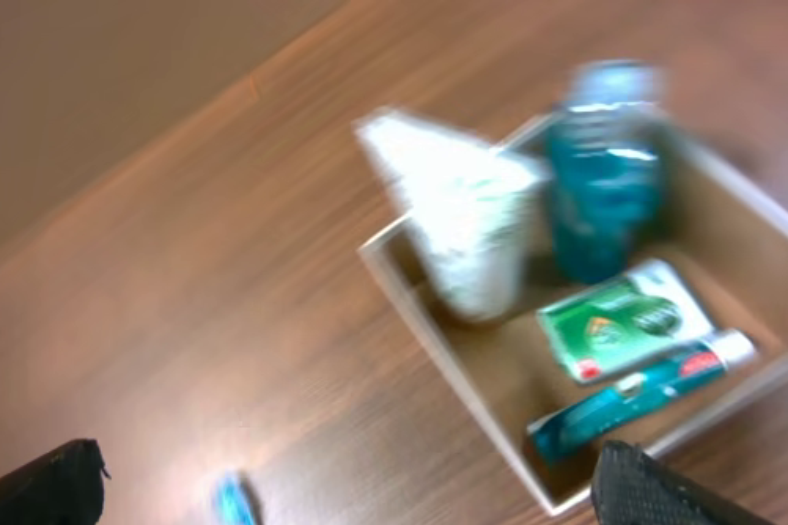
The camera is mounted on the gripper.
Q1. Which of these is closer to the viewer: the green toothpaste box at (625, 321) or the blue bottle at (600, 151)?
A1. the blue bottle

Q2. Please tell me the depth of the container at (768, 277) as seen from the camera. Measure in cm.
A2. 29.4 centimetres

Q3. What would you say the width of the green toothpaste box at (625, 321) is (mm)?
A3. 56 millimetres

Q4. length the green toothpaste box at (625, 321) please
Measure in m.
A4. 0.092 metres

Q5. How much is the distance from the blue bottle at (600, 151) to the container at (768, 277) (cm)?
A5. 14.1 centimetres

